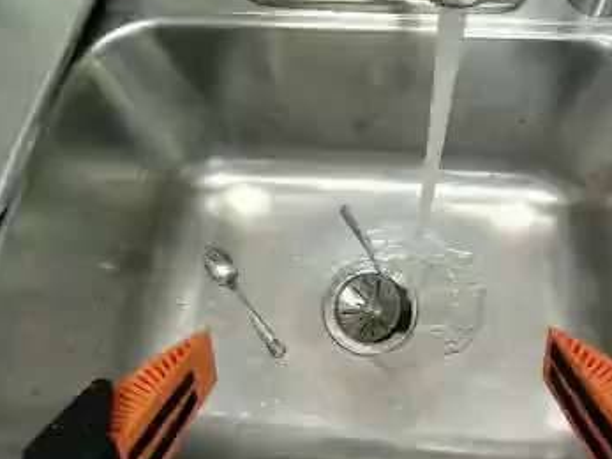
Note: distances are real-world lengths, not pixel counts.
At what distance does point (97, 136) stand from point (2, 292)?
0.153 metres

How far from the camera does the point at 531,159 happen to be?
1.507ft

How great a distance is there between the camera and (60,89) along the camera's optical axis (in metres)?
0.384

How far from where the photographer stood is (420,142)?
0.485 m

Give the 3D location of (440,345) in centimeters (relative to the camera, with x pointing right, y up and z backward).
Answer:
(15.6, -13.6, -46.7)

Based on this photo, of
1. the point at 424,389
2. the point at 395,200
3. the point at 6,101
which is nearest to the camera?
the point at 6,101

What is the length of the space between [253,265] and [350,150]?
0.186m

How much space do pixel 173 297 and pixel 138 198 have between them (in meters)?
0.123

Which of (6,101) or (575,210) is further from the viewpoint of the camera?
(575,210)

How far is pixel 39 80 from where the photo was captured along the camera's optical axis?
407 mm

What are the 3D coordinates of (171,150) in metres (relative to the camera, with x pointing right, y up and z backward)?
(-0.151, 0.089, -0.525)

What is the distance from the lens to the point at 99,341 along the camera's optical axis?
0.452 metres

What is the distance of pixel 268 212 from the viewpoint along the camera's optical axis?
0.557m

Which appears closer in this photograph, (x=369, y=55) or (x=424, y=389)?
(x=369, y=55)

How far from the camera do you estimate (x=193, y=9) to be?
1.377 feet

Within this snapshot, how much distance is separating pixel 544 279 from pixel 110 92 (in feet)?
1.629

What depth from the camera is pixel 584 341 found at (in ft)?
1.356
